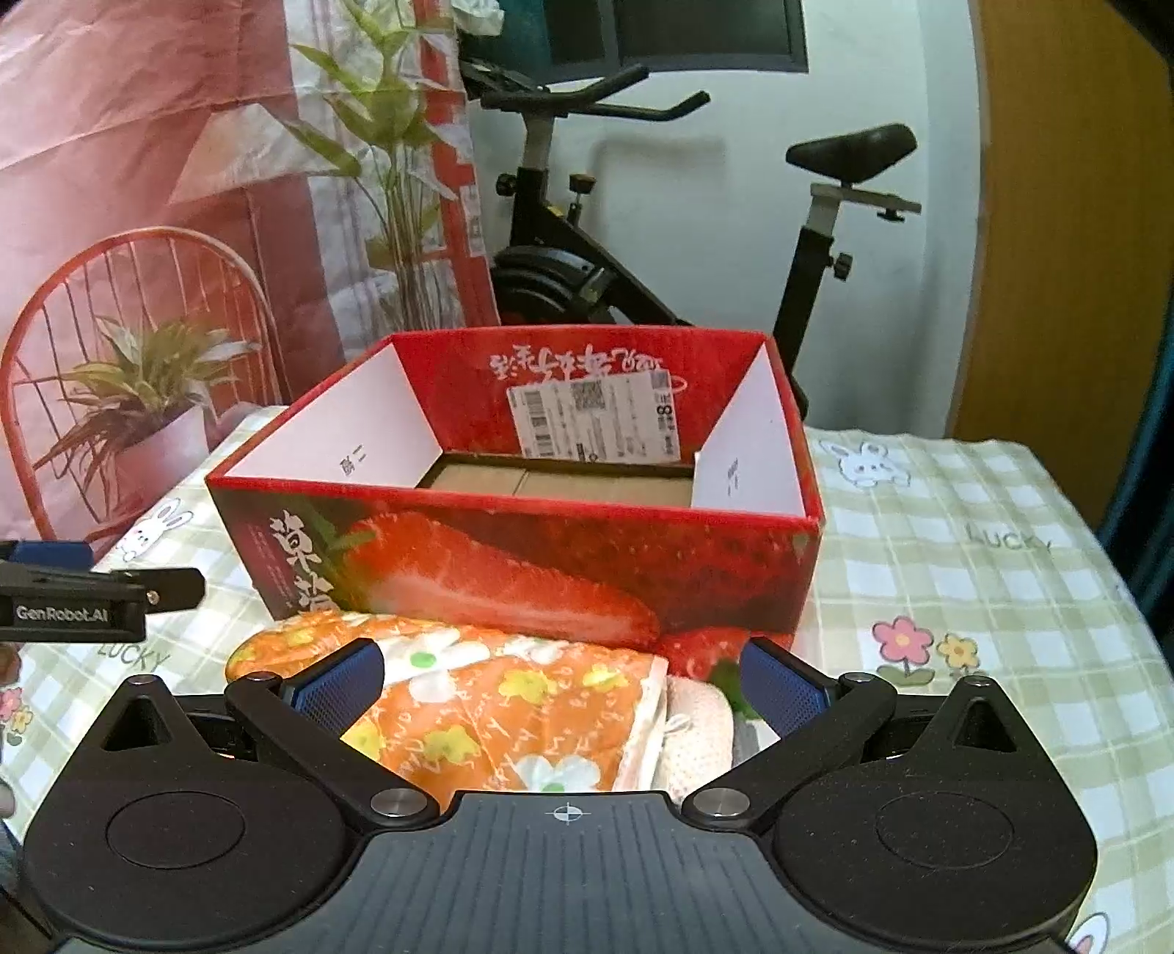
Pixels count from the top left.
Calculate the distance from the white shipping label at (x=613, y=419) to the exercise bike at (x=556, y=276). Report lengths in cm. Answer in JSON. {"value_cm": 78.6}
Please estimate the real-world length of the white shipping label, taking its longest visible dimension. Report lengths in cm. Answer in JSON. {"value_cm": 13.1}
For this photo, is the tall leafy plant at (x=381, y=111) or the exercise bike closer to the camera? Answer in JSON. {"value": "tall leafy plant"}
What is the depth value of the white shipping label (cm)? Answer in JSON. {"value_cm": 42.4}
